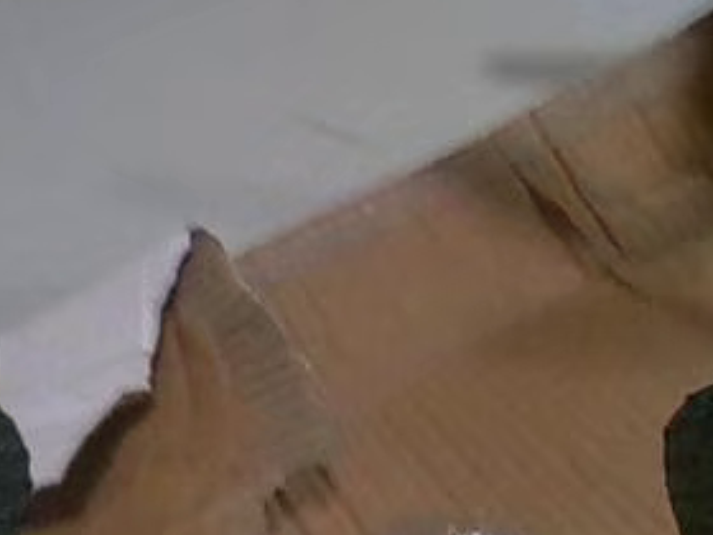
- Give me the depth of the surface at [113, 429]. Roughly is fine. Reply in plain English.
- 22 cm from the camera.
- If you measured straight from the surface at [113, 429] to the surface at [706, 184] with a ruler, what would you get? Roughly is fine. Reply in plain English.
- roughly 16 cm
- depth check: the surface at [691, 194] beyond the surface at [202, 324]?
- Yes
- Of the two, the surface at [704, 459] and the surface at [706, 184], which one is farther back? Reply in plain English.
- The surface at [706, 184] sits farther back.
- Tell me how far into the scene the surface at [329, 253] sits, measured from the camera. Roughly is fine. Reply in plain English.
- That's 28 cm.
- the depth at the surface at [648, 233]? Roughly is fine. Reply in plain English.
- It's about 26 cm away.
